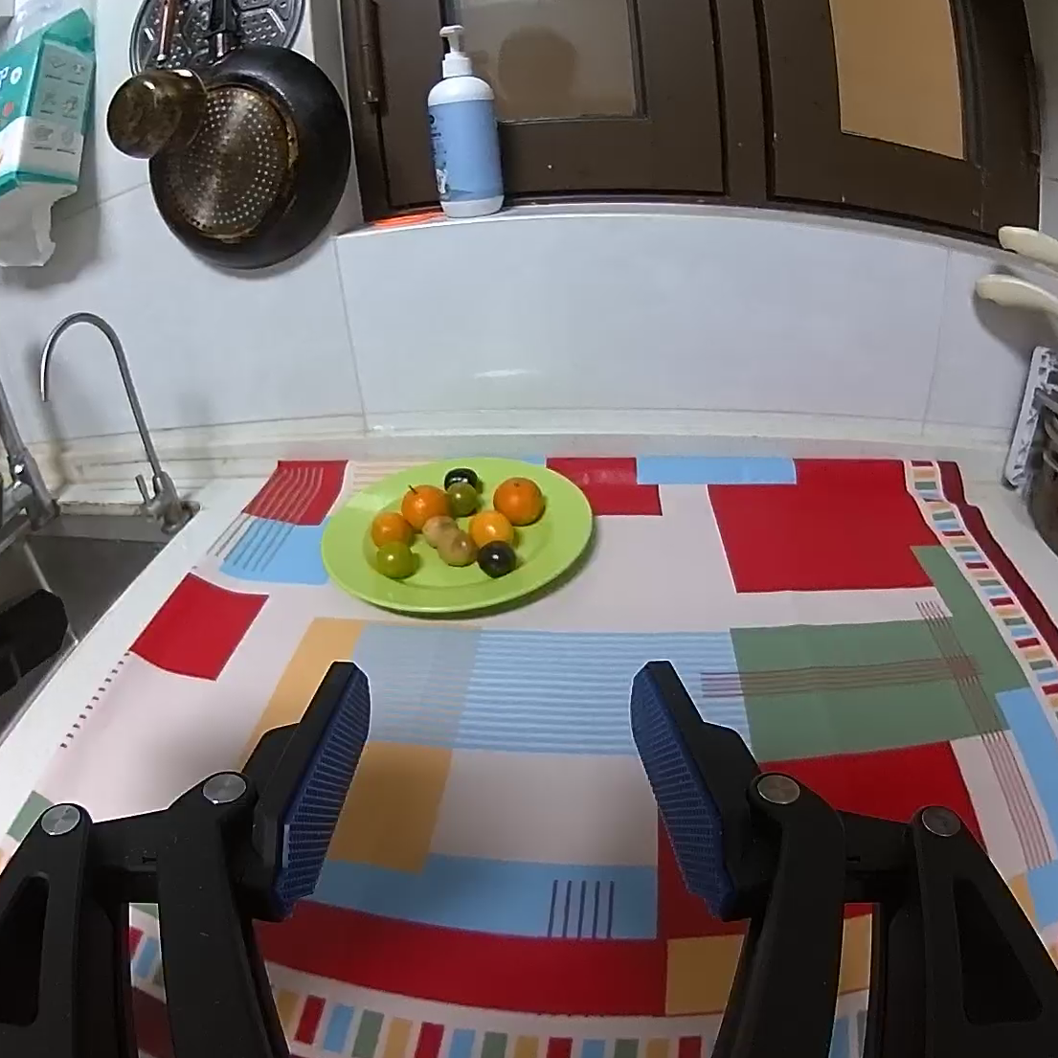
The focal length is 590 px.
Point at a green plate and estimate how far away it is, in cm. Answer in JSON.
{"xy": [547, 550], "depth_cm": 44.5}
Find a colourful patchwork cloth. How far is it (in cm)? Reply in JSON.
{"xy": [504, 930], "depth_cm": 21.7}
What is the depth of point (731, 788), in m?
0.077
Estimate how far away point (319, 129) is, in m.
0.408
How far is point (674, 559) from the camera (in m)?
0.441
